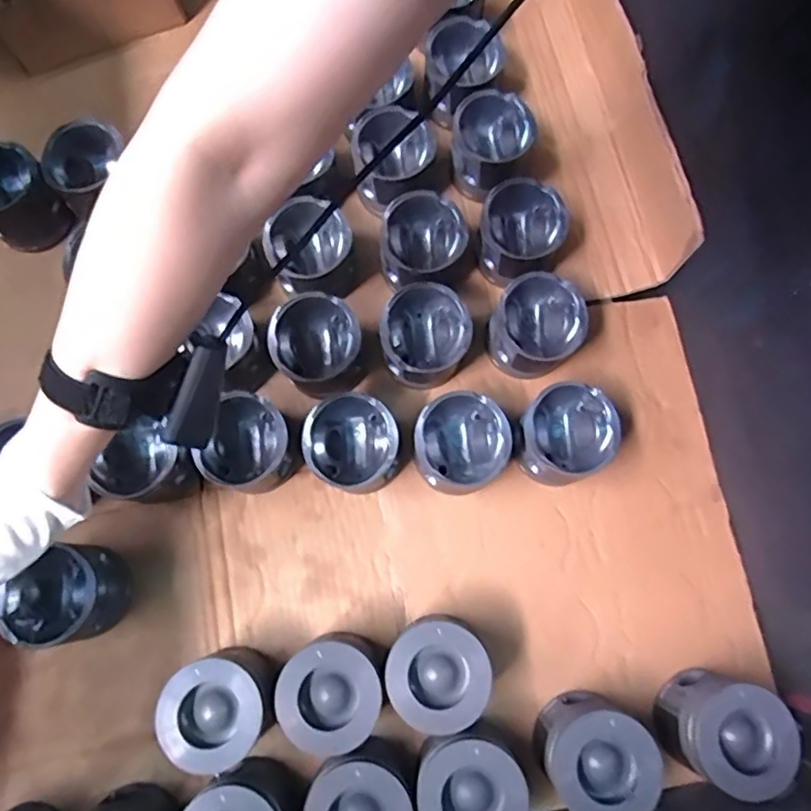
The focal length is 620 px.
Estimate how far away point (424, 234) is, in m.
0.592
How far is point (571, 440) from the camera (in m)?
0.549
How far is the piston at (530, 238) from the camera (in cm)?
63.0
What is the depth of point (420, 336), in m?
0.566
